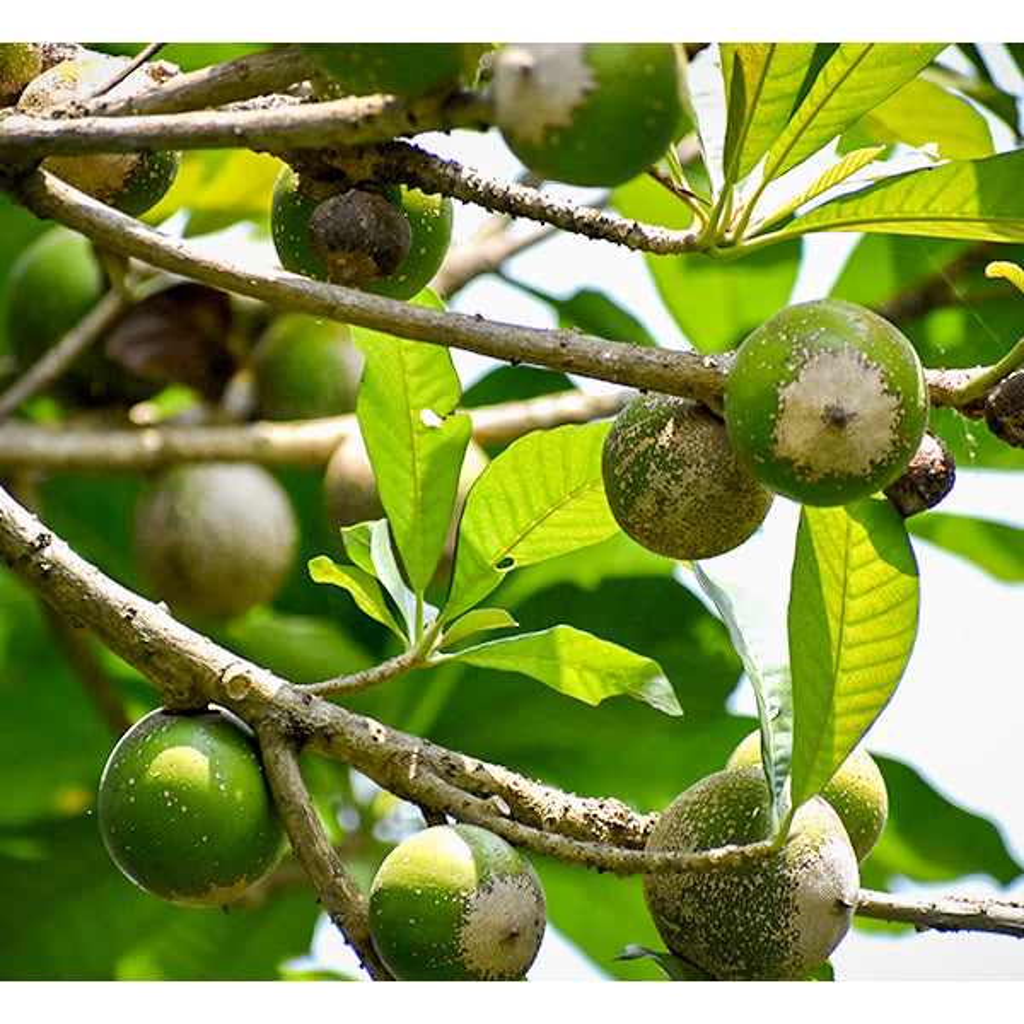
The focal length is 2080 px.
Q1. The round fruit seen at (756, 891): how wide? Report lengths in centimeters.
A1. 7.7 centimeters.

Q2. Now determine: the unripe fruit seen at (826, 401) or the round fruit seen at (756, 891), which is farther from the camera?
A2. The round fruit.

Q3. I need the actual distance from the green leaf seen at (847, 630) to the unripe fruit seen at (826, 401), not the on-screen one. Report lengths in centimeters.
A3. 13.2 centimeters.

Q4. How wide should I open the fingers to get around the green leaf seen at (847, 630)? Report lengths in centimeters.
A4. 4.5 centimeters.

